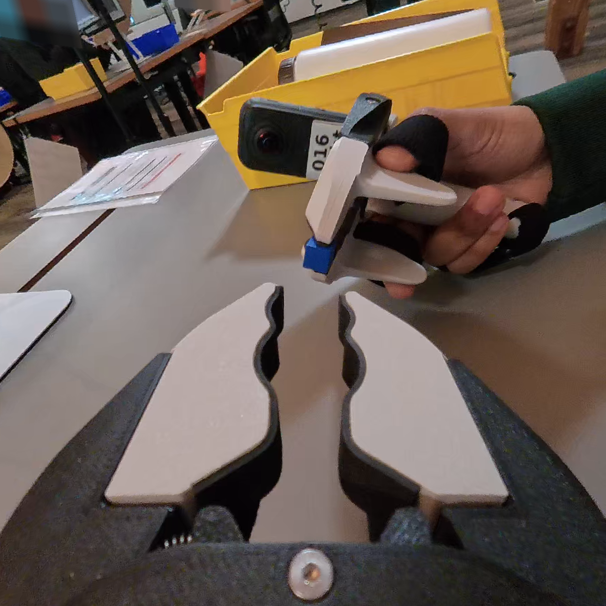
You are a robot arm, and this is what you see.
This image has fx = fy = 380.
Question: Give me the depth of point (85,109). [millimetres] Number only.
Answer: 2292

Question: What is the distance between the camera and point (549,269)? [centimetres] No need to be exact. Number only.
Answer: 24

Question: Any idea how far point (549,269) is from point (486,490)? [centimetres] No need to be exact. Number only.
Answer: 22

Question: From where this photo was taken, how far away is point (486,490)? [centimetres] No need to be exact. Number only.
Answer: 6

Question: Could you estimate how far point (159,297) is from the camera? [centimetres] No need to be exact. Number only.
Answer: 36

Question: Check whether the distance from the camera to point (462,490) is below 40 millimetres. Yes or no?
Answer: no

